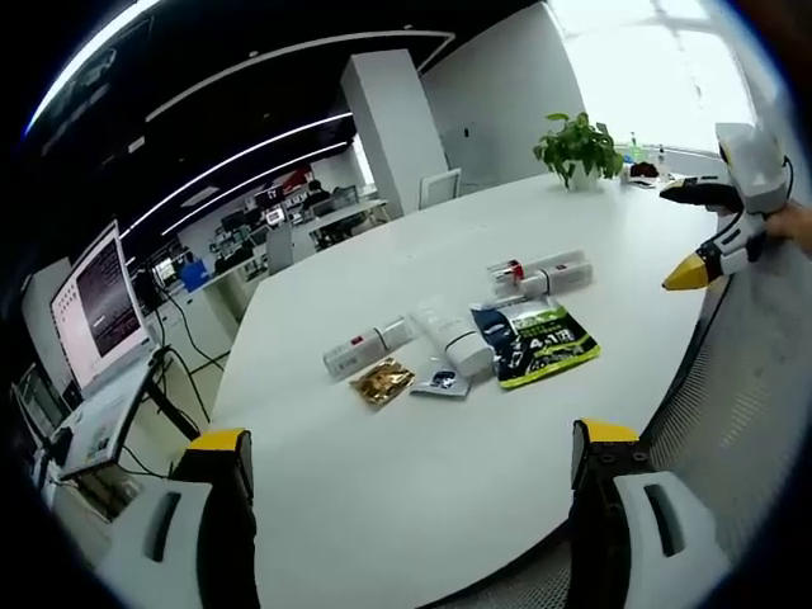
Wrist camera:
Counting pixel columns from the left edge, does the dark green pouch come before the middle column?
no
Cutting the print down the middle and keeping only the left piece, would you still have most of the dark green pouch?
no
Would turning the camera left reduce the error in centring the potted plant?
no
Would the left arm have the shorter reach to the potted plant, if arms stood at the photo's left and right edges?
no
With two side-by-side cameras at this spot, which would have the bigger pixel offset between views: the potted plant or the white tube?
the white tube
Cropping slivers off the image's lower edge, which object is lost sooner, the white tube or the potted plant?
the white tube
